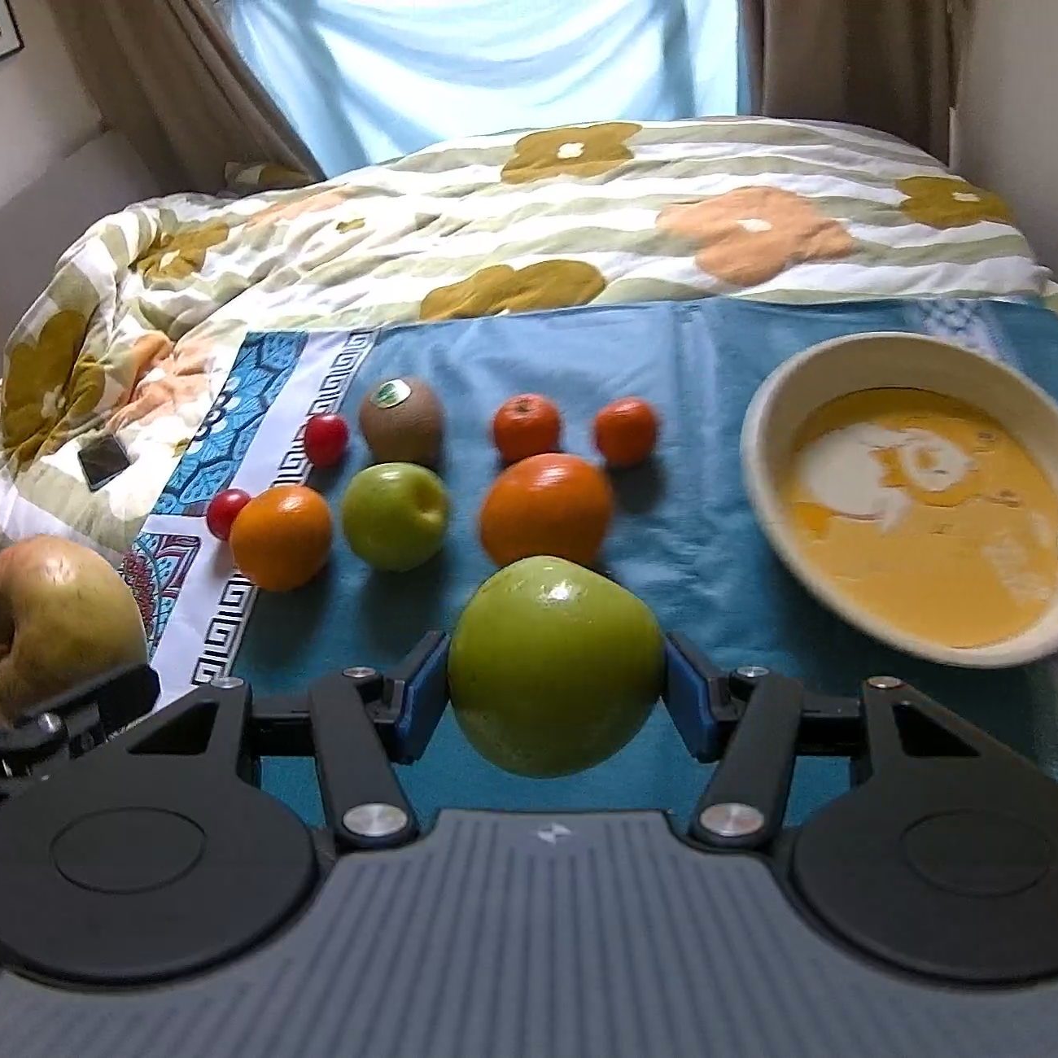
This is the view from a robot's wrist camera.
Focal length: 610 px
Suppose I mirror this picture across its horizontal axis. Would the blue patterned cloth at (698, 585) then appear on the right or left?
right
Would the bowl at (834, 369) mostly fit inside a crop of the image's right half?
yes
